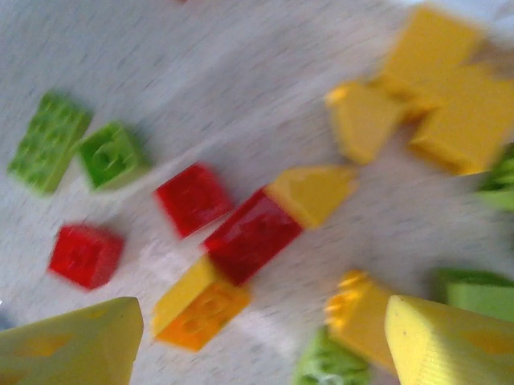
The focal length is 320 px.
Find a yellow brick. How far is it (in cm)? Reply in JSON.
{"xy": [202, 301], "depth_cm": 16.2}
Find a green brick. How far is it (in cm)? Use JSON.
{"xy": [59, 123], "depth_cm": 20.1}
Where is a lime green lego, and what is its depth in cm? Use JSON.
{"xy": [327, 364], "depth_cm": 16.2}
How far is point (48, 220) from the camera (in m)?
0.215
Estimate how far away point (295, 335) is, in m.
0.184
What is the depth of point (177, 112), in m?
0.197
